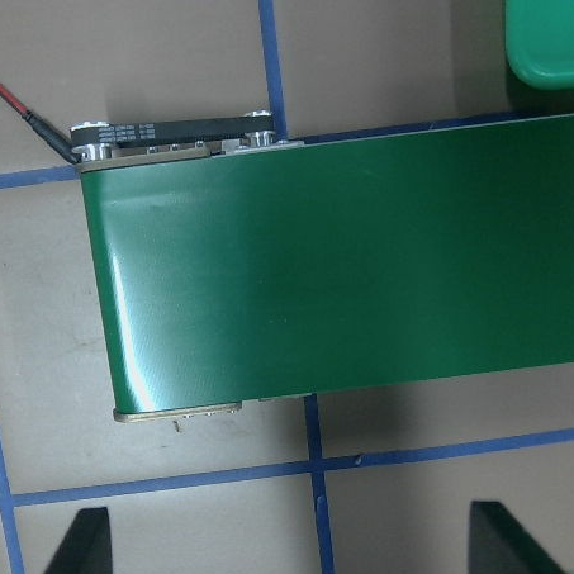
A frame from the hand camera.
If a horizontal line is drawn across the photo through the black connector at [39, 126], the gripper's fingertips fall below it.
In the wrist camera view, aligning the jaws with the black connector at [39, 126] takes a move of 0.152 meters left and 0.153 meters up.
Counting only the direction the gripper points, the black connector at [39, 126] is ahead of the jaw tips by 0.262 meters.
